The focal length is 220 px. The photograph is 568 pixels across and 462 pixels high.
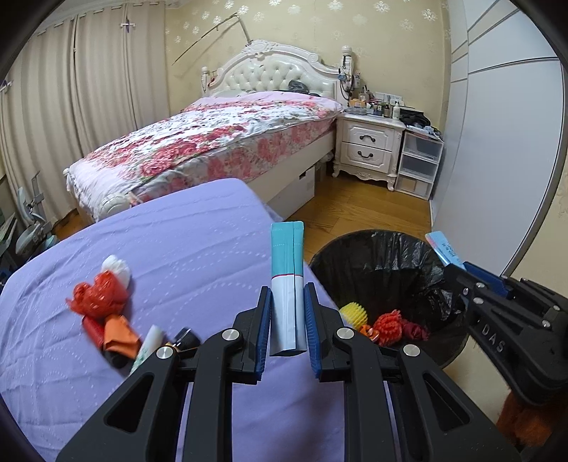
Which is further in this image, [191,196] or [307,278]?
[191,196]

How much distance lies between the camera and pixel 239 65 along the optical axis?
185.7cm

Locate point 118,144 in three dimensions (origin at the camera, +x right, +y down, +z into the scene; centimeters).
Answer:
(-110.3, -61.6, 100.8)

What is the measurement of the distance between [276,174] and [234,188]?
739mm

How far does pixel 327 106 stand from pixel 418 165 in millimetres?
847

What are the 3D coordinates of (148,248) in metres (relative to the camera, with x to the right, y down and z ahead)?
(-0.189, 0.013, 0.254)

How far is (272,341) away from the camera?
105 mm

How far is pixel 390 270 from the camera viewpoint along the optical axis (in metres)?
0.360

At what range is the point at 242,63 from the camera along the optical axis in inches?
71.94

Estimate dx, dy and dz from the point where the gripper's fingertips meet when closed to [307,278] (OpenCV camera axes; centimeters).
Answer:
(2.1, 0.3, 8.1)

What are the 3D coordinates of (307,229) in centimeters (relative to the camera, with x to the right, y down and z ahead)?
(12.0, -5.9, 129.8)

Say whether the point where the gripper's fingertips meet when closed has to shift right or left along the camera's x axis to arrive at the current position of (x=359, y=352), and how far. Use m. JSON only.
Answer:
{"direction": "right", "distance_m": 0.025}

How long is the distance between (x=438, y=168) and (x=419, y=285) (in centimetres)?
156.7

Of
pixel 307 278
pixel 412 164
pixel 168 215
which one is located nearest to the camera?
pixel 307 278

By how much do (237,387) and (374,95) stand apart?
2.166 meters

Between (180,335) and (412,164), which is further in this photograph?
(412,164)

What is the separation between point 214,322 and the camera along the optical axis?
0.577ft

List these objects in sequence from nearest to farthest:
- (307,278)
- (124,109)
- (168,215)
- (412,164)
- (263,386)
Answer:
1. (263,386)
2. (307,278)
3. (168,215)
4. (412,164)
5. (124,109)

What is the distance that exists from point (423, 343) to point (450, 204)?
97.7 cm

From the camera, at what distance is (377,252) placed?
37.6 centimetres

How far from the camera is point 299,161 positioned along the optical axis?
4.044ft

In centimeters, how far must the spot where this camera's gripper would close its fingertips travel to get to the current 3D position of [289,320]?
2.5

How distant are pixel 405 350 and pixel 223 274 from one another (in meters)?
0.190

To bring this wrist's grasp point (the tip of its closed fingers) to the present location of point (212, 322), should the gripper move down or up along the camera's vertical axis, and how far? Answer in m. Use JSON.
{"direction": "down", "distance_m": 0.039}

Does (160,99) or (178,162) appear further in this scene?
(160,99)

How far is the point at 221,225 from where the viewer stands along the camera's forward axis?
0.931ft

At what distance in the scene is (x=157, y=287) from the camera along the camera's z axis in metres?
0.206
